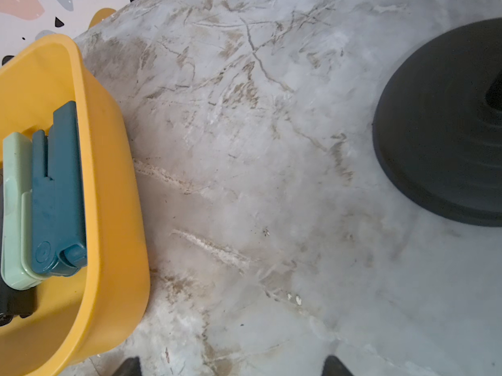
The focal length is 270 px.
Question: How far ahead, along the approach direction, is the box at (118, 228) from the gripper fingers?
[a] 17.9 cm [b] 8.7 cm [c] 36.9 cm [d] 4.2 cm
Answer: b

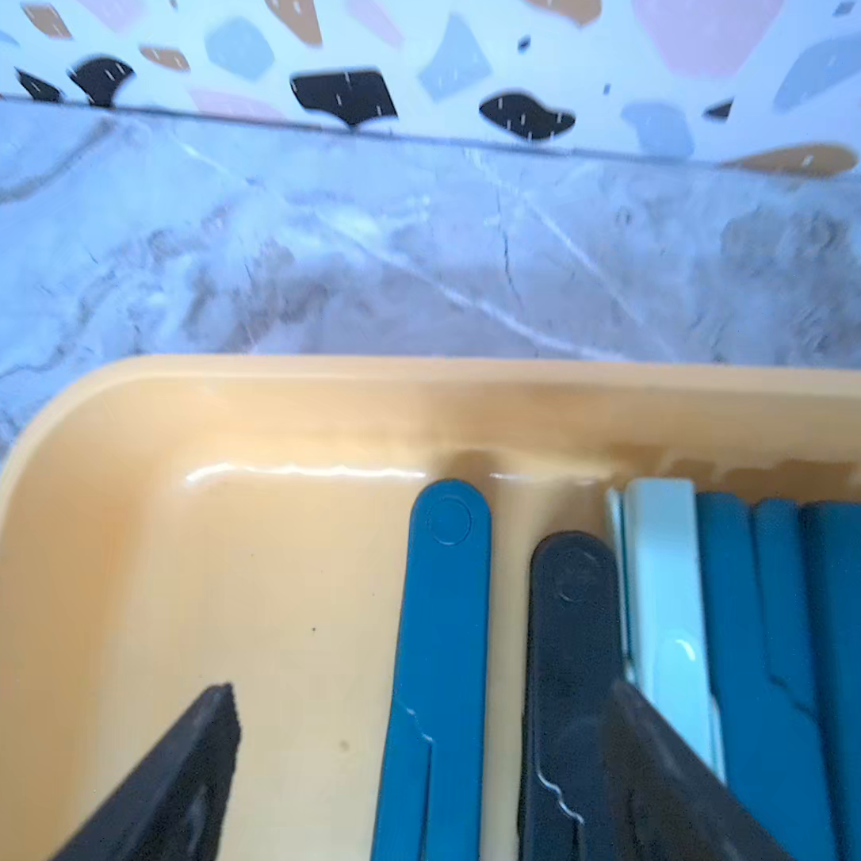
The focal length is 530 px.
Question: How far ahead, along the approach direction, is the yellow storage box at (247, 565) from the gripper fingers?
[a] 7.3 cm [b] 11.2 cm
Answer: b

